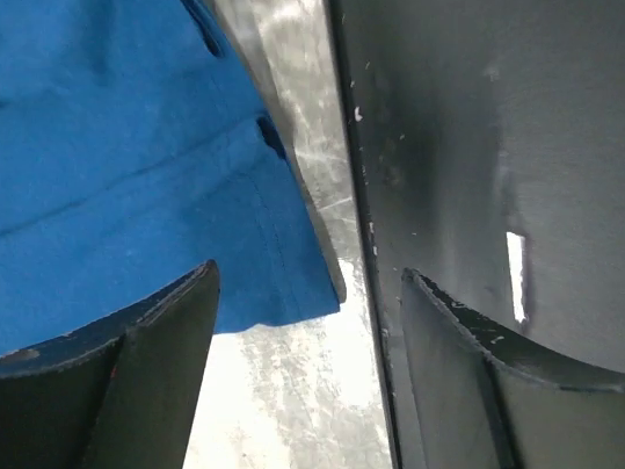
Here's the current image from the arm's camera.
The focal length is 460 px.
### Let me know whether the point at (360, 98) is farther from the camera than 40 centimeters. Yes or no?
No.

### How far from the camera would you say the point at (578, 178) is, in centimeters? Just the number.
18.3

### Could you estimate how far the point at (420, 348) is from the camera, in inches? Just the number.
4.7

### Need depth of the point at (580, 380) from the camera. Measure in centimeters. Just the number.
6.1

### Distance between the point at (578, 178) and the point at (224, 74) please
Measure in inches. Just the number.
6.3

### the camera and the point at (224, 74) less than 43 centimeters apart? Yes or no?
Yes.

